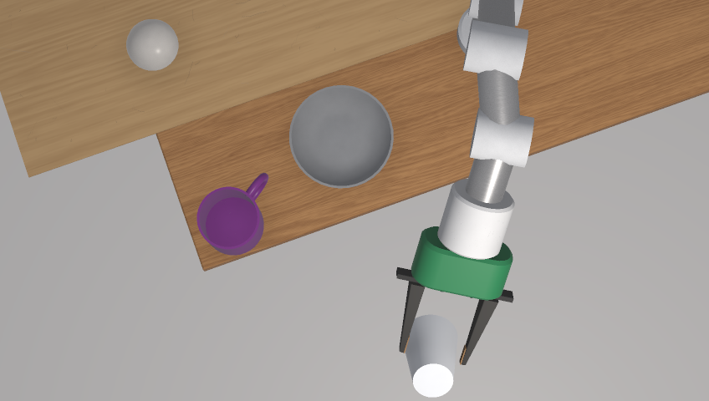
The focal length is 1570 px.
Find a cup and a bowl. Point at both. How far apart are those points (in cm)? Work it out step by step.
Cup: pixel (432, 355), depth ≈ 177.8 cm
Bowl: pixel (341, 136), depth ≈ 204.1 cm
Difference across the image ≈ 28.0 cm
Depth difference = 204.1 − 177.8 = 26.3 cm
Total distance = √(difference across the image² + depth difference²) = √(28.0² + 26.3²) = 38.4 cm
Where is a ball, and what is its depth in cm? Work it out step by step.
Pixel: (152, 44)
Opposite edges: (126, 45), (177, 45)
Apparent size = 177 − 126 = 51 px
Physical size ≈ 6.5 cm
Depth = focal length × physical size ÷ apparent size = 1570 × 6.5 ÷ 51 = 200.1 cm
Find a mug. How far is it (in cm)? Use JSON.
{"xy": [232, 218], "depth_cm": 202.9}
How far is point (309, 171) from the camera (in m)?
2.014
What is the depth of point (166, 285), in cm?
262.8
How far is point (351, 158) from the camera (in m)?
2.038
